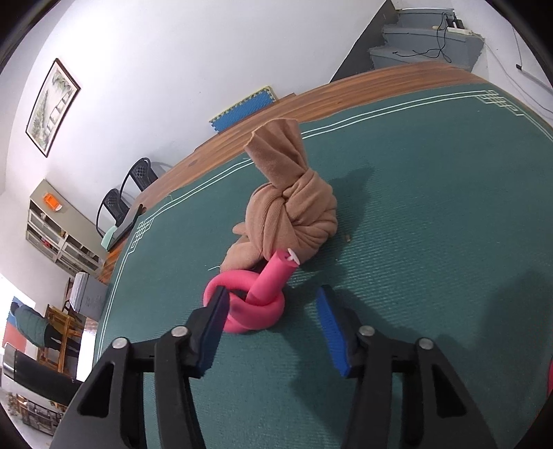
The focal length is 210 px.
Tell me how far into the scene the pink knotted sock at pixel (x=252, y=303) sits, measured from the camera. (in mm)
122 mm
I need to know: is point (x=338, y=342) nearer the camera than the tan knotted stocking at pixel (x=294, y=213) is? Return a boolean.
true
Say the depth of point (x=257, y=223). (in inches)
5.0 in
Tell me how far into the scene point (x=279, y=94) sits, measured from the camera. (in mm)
1467 mm
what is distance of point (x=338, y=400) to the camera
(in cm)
8.4 cm
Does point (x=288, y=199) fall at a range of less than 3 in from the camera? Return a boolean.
false
